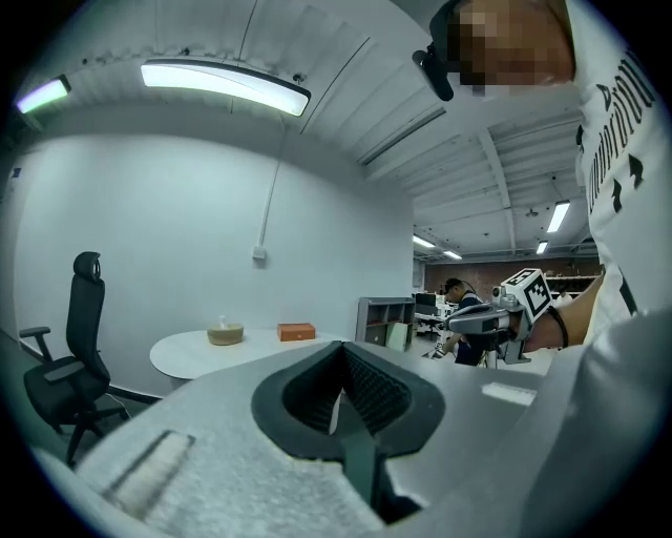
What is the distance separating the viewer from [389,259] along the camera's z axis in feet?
6.261

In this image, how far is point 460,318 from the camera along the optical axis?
223mm

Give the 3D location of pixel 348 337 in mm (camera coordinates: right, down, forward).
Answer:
(108, 749, 1566)

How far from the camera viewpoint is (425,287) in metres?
5.709

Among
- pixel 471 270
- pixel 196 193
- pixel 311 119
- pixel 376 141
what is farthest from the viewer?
pixel 471 270

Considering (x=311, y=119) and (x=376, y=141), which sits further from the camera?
(x=376, y=141)

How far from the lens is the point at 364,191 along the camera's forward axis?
1.722 meters

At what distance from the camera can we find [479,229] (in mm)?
2907

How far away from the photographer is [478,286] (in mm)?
4509

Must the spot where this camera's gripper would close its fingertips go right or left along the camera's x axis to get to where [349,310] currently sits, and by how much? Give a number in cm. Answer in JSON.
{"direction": "right", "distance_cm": 10.8}

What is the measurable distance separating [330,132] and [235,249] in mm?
1419

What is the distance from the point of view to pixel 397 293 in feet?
6.550

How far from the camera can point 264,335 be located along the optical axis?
1.009m

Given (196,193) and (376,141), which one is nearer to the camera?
(196,193)

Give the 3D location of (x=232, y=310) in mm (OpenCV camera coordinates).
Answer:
(-775, 327, 1021)

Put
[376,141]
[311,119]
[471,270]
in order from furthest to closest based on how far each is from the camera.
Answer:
[471,270], [376,141], [311,119]

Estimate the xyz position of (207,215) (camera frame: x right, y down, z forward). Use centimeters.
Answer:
(-95.1, -36.7, 93.7)

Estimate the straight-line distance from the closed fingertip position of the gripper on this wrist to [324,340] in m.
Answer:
1.083

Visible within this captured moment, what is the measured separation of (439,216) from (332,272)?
105.93 inches

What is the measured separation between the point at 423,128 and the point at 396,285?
1762mm

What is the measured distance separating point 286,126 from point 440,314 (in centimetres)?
454.5

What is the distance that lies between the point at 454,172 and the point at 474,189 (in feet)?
1.765

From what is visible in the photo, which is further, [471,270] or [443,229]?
[471,270]

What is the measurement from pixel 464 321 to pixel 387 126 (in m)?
1.707

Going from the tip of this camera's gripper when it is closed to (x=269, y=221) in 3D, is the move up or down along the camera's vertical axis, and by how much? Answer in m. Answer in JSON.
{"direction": "up", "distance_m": 0.413}

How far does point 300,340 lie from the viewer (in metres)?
1.011

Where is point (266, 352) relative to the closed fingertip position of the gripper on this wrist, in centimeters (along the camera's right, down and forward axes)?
(-40.8, 43.1, 66.9)
